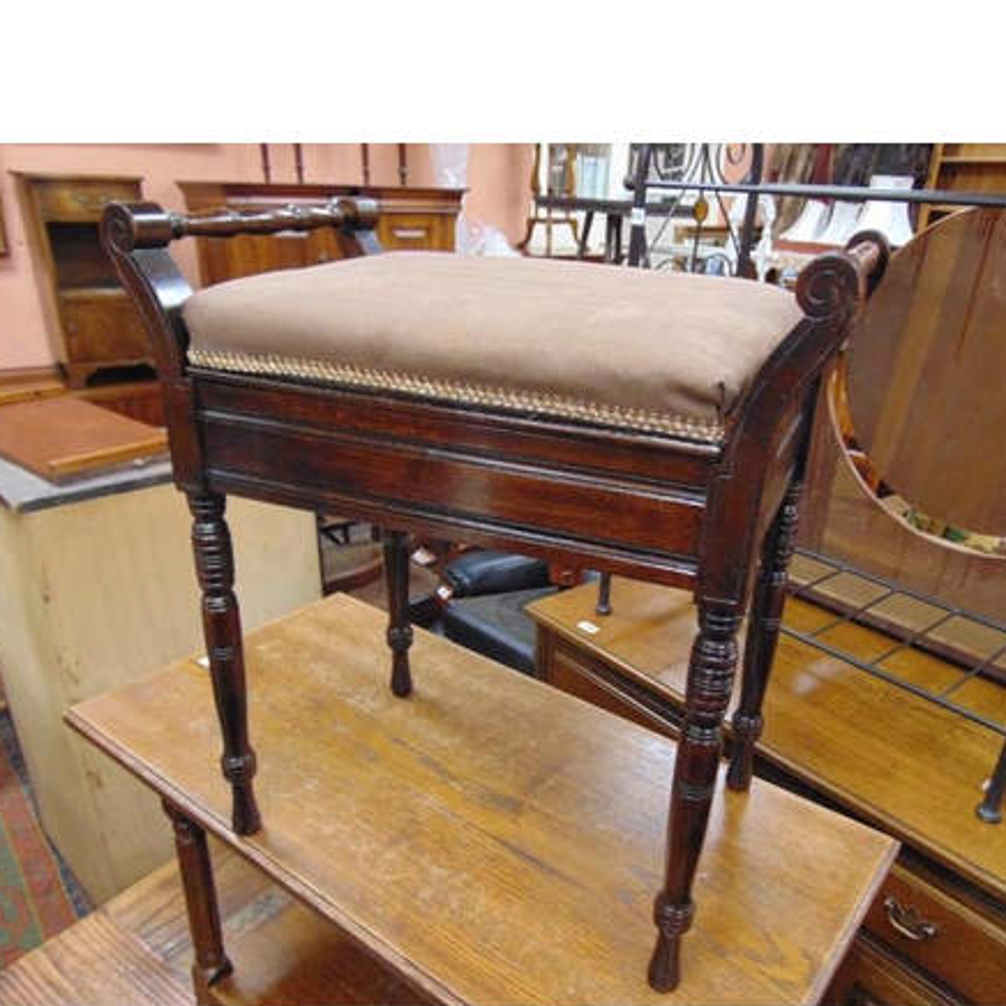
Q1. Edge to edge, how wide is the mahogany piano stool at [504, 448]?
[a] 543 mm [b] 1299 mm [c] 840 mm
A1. a

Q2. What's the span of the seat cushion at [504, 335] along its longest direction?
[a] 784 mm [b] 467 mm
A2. b

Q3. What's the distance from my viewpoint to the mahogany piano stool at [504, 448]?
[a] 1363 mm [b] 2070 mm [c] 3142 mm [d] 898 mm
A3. d

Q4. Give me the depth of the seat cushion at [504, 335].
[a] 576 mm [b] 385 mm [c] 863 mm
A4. c

